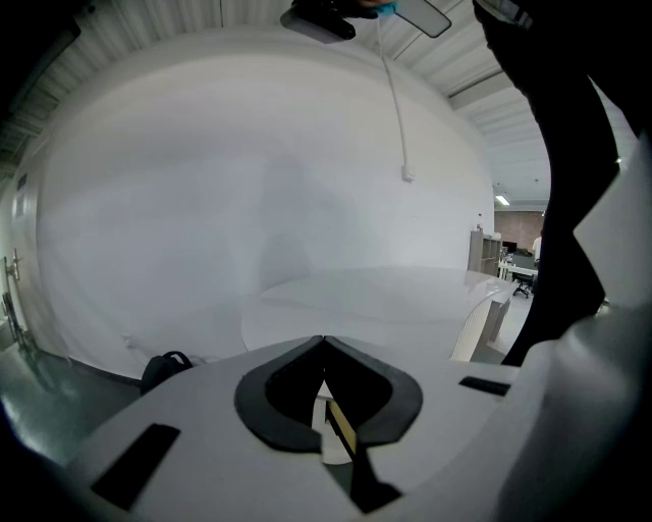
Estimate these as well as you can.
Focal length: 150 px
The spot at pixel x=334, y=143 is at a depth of 0.641 m.
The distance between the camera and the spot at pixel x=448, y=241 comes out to 1.006 m.
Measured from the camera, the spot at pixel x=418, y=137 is 0.804 m away.
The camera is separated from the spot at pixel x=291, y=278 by 0.653 m.
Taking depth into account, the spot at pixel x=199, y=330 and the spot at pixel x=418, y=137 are 1.709 m apart.
